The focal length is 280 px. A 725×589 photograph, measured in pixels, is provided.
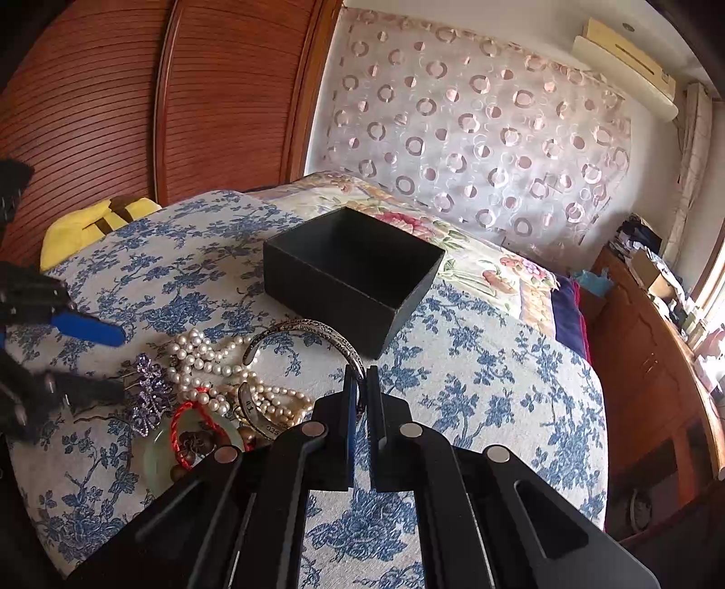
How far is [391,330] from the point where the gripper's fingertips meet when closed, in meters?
0.078

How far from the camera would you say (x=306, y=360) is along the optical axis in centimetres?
21.0

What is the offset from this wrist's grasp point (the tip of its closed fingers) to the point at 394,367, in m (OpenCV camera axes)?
(0.026, 0.013, 0.093)

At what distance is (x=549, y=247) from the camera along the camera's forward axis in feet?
5.454

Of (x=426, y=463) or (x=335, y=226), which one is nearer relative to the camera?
(x=426, y=463)

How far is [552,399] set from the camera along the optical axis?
221mm

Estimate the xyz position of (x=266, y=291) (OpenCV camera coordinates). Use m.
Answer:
(-0.089, -0.014, 0.253)

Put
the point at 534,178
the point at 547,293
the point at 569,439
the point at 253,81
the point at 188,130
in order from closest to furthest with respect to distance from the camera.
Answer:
1. the point at 569,439
2. the point at 188,130
3. the point at 253,81
4. the point at 547,293
5. the point at 534,178

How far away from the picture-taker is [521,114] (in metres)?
1.299

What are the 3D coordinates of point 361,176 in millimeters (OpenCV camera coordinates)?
(7, -1030, 2072)

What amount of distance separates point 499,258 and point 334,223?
107.4 centimetres

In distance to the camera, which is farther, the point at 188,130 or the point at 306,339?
the point at 188,130

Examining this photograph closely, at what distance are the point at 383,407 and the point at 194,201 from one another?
46.2cm

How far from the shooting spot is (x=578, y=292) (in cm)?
106.7

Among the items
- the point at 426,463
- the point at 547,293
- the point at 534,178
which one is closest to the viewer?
the point at 426,463

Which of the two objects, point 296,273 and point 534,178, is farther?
point 534,178

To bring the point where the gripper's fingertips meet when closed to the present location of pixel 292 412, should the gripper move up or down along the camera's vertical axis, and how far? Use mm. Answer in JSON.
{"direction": "down", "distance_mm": 33}

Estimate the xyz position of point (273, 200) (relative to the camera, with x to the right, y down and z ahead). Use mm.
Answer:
(-328, -391, 955)

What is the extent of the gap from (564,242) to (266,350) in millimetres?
2119

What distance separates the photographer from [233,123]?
2.723ft

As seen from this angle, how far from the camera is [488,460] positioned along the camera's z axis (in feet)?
0.209

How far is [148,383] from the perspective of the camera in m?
0.153

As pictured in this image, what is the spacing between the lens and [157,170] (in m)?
0.652

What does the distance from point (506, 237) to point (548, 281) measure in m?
0.855

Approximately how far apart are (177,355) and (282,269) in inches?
4.30

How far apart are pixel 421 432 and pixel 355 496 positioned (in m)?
0.101

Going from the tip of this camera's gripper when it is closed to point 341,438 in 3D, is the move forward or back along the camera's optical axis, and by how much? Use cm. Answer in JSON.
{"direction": "back", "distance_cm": 5.2}
